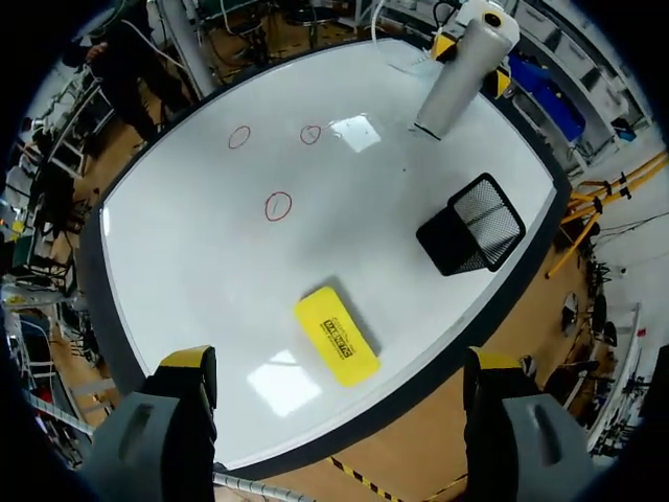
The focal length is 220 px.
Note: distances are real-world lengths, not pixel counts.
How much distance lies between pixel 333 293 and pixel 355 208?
111mm

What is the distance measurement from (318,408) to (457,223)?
0.983 feet

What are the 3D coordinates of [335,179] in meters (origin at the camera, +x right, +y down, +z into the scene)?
(-0.007, -0.101, 0.279)

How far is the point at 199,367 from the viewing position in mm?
65

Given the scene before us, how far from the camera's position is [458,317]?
25.1 centimetres

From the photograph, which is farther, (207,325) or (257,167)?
(257,167)

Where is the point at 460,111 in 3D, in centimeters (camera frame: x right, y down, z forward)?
(15.4, -18.5, 20.6)

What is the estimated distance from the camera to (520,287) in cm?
26.2

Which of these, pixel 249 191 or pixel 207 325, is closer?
pixel 207 325

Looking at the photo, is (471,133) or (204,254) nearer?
(204,254)

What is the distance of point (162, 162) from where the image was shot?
283mm

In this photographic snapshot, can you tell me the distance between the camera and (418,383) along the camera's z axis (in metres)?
0.24

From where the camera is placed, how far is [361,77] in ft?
1.07

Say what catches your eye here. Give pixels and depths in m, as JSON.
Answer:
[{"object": "eraser", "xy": [335, 335], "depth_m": 0.218}]

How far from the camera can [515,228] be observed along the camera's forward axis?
176 millimetres

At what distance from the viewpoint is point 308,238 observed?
263mm

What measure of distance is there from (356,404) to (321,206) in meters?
0.25

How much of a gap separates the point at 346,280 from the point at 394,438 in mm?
248
